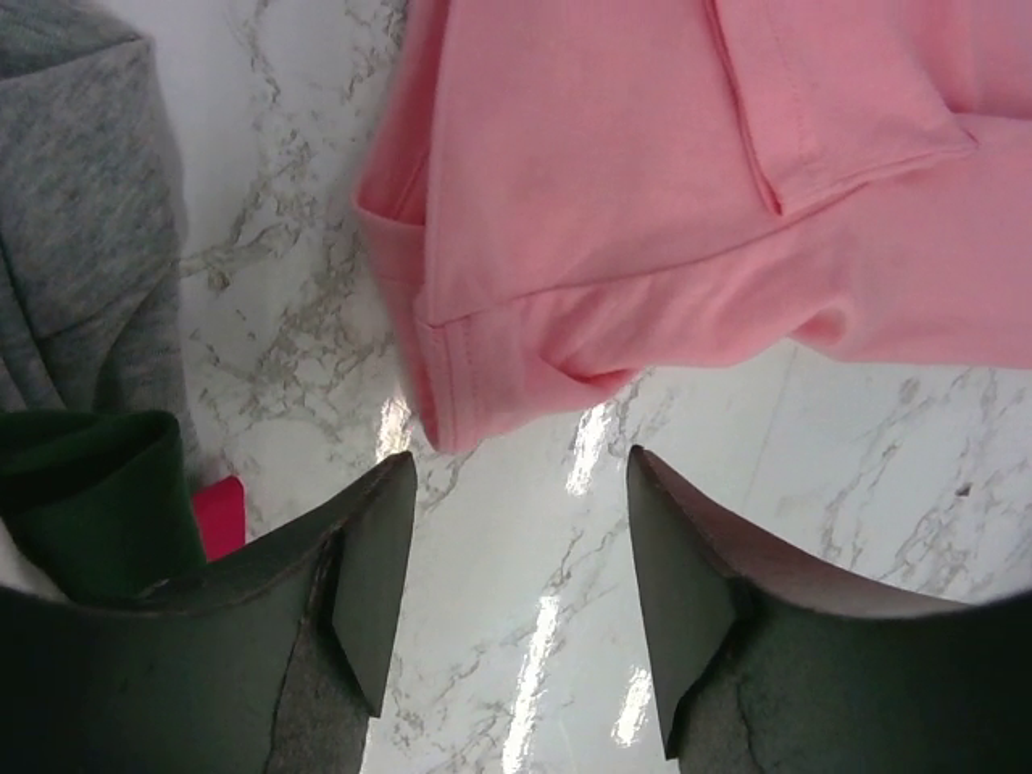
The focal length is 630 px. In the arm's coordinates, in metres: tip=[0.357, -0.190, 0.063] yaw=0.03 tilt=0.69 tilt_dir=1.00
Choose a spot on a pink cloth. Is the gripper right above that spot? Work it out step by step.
Pink cloth: at (610, 189)
Where the gripper would land: (471, 422)
Offset right in the image ≈ 0.043 m
Offset up in the image ≈ 0.062 m
Image right, in the arm's axes = (cos(yaw), sin(yaw)) = (cos(0.03), sin(0.03)) = (1.000, 0.030)
Image up, in the arm's axes = (-sin(yaw), cos(yaw)) = (-0.030, 1.000)
Move = offset right * image right + offset up * image up = 0.043 * (1.000, 0.030) + 0.062 * (-0.030, 1.000) = (0.041, 0.063) m
Goal = tip + move = (0.357, -0.190) + (0.041, 0.063) = (0.398, -0.127) m
Length of the move = sqrt(0.041^2 + 0.063^2) = 0.075 m
Lined up (within 0.02 m)? 0.075 >= 0.02, so no
